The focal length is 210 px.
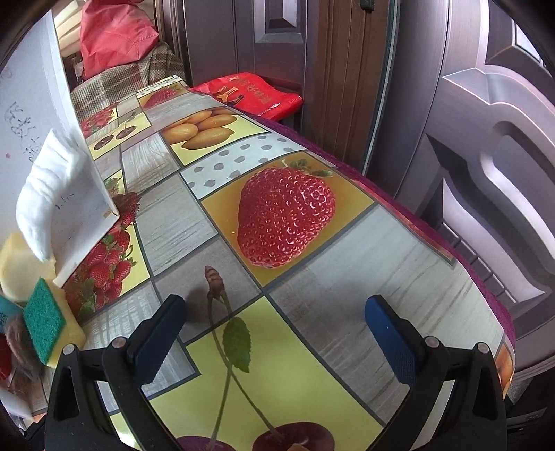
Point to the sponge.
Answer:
[45, 330]

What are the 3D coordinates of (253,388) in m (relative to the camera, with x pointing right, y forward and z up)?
(-0.011, 0.085, -0.075)

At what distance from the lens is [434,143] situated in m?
0.280

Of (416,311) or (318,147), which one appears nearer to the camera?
(416,311)

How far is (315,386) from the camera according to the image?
0.277 ft

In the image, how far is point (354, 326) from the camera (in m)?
0.101

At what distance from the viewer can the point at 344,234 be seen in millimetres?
129

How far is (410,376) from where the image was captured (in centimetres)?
5.4

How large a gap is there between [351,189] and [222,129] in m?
0.152

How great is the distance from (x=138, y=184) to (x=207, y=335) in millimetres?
156

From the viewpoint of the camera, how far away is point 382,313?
0.085 meters

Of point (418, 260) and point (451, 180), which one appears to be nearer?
point (418, 260)

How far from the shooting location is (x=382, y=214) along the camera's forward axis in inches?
5.37

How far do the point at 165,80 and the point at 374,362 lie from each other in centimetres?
61.5

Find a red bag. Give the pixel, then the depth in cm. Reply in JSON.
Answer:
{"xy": [250, 94], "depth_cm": 51.2}

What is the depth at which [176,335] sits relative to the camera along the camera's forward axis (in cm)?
9.1

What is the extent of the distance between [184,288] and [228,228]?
4.8 cm

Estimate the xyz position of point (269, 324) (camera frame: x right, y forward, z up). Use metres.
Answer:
(-0.003, 0.104, -0.046)

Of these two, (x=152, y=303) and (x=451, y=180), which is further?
(x=451, y=180)
